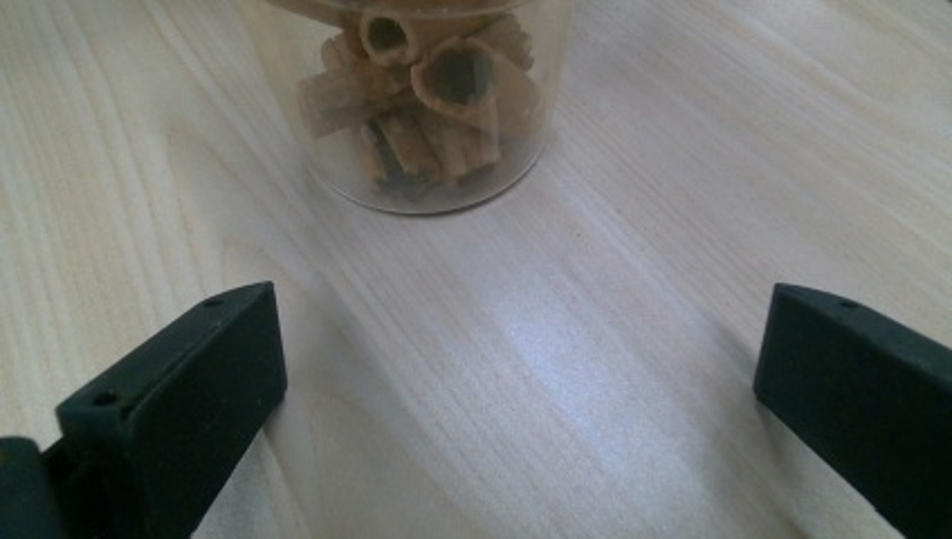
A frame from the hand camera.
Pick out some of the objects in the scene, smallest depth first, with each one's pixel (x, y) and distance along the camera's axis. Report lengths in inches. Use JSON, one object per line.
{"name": "brown tube-shaped snack", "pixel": [389, 41], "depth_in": 3.3}
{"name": "brown tube-shaped snack", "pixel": [504, 34], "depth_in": 3.4}
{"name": "brown tube-shaped snack", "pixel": [470, 81], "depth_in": 3.5}
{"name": "brown tube-shaped snack", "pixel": [355, 93], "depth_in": 3.6}
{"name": "clear plastic container", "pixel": [398, 106], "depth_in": 3.6}
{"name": "brown tube-shaped snack", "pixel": [461, 151], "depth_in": 3.9}
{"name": "brown tube-shaped snack", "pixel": [418, 162], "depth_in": 4.0}

